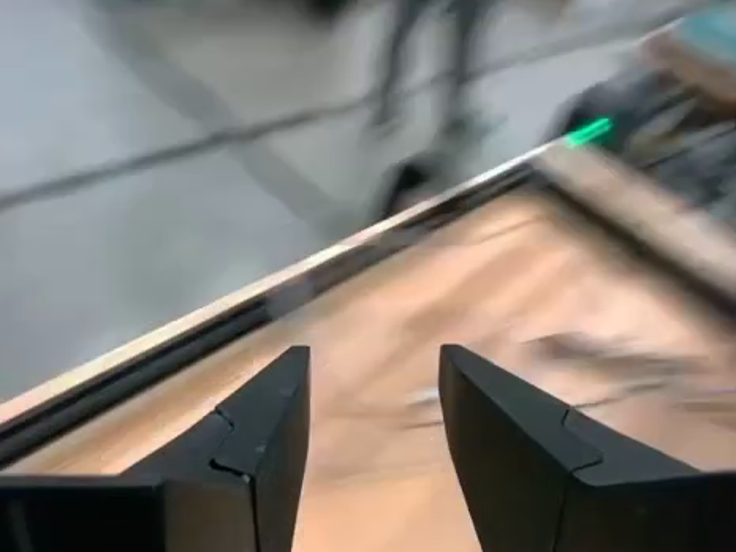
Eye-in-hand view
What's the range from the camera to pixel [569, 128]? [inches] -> 83.4 inches
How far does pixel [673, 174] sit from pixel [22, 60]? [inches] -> 116.5 inches
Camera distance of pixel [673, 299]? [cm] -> 61.7 centimeters
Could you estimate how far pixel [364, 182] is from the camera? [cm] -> 221.3 centimeters
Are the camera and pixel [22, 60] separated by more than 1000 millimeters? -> yes
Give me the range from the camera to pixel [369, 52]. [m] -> 3.191 meters
